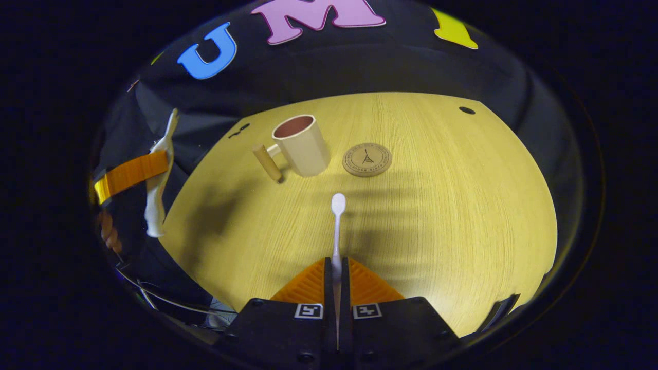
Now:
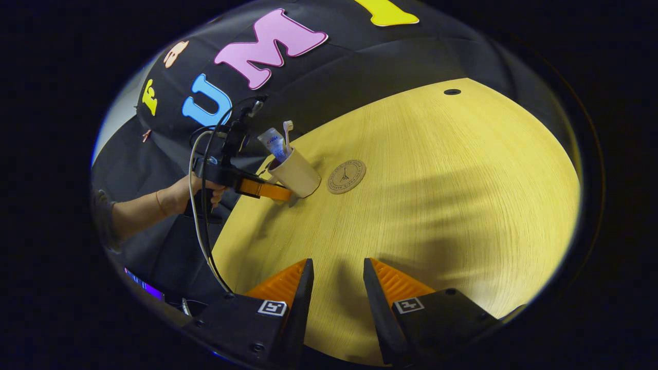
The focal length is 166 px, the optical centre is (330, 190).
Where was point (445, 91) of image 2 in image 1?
[460, 107]
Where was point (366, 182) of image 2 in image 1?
[392, 171]
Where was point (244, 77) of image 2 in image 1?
[270, 30]
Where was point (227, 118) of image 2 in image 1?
[220, 70]
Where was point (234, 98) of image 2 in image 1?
[241, 50]
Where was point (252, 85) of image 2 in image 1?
[271, 40]
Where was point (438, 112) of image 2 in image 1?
[456, 125]
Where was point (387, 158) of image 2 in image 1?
[413, 152]
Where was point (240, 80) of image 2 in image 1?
[262, 33]
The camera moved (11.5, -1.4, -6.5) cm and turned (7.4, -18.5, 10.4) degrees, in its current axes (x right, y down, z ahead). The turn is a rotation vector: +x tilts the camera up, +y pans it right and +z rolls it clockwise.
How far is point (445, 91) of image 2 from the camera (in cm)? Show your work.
Match in image 1: (460, 107)
Lens distortion: too large to triangulate
Depth ≈ 29.5 cm
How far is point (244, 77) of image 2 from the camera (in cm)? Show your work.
Match in image 1: (270, 30)
Lens distortion: too large to triangulate
Depth ≈ 41.1 cm
